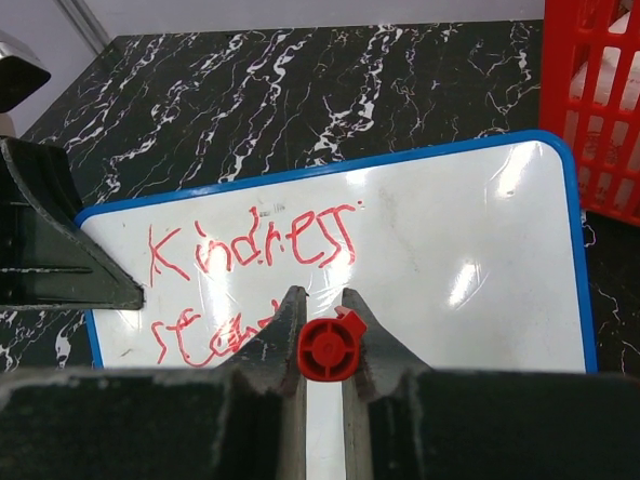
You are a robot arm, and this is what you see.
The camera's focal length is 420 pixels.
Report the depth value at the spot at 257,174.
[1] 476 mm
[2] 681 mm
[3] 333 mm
1
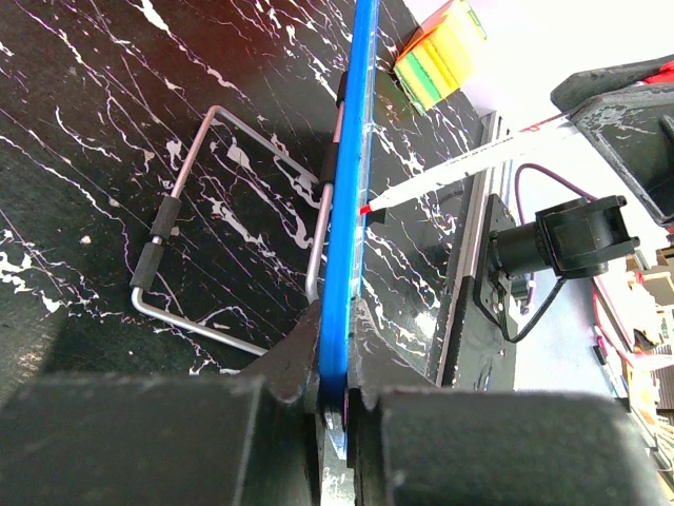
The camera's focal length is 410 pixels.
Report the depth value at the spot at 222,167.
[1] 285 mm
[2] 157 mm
1
